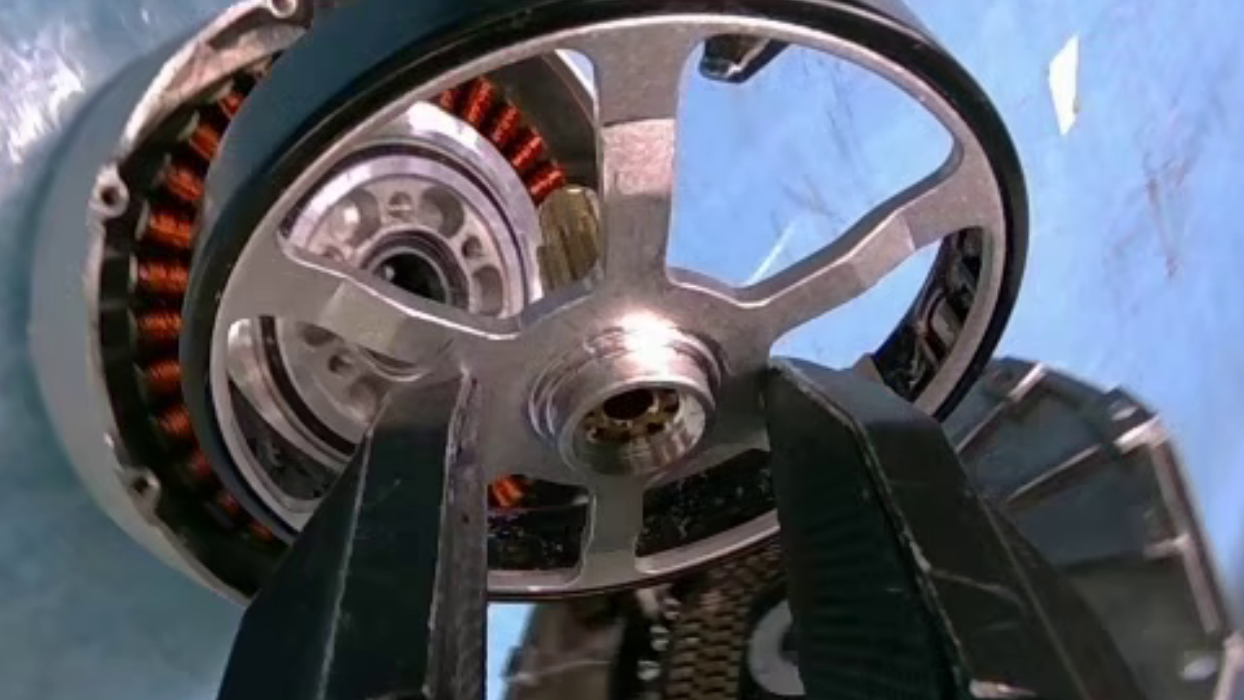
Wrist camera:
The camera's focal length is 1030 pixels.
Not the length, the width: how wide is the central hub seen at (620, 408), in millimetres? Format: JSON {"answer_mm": 17}
